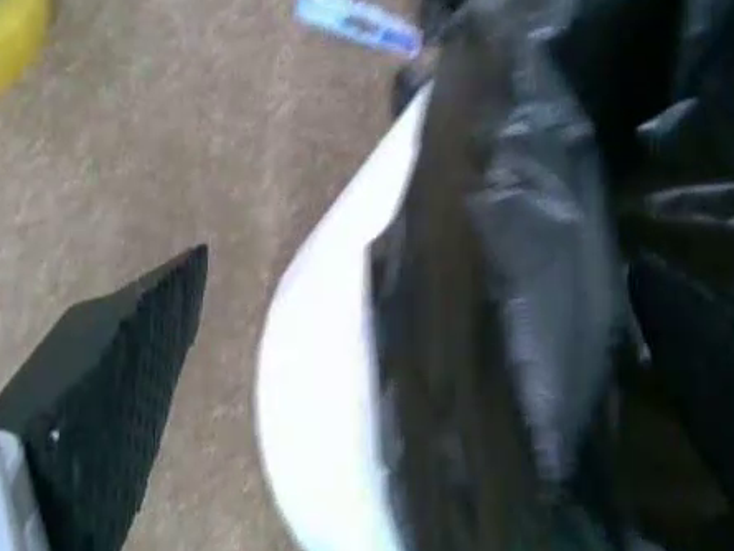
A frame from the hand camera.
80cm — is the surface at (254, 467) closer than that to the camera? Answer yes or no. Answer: yes
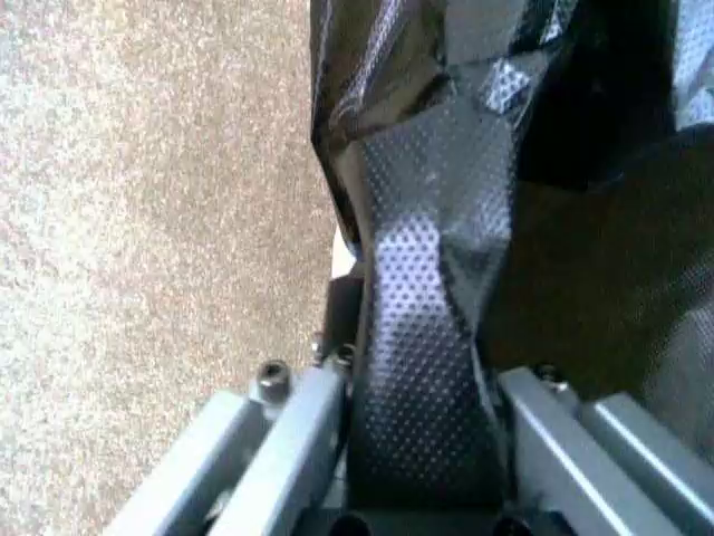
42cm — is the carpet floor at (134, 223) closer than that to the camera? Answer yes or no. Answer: yes
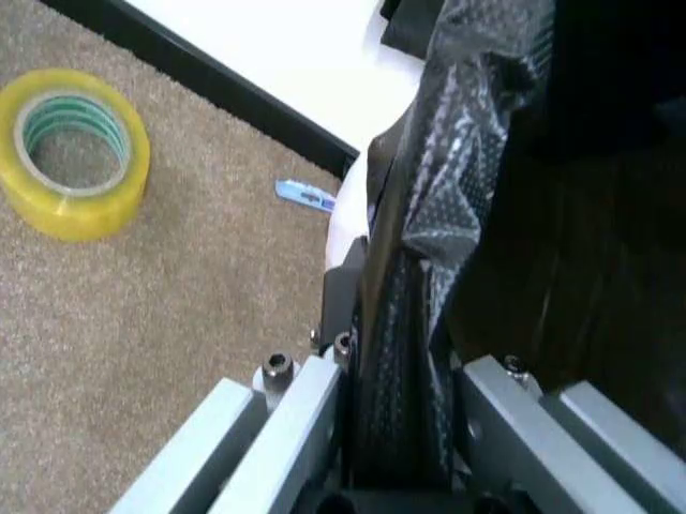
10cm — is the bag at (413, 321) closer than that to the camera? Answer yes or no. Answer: yes
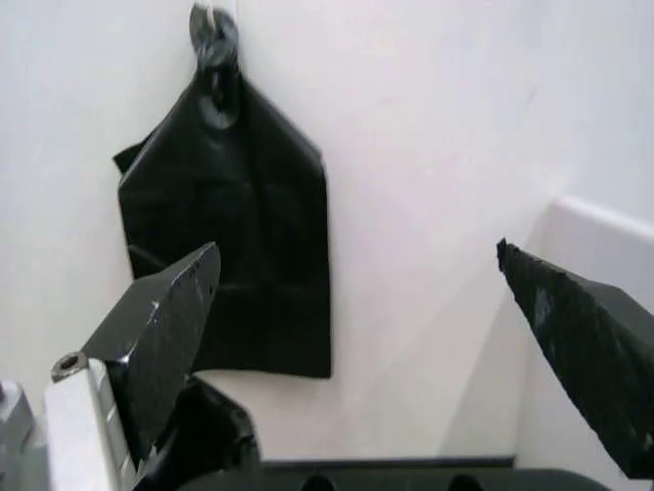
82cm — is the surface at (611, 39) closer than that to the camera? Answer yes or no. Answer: yes
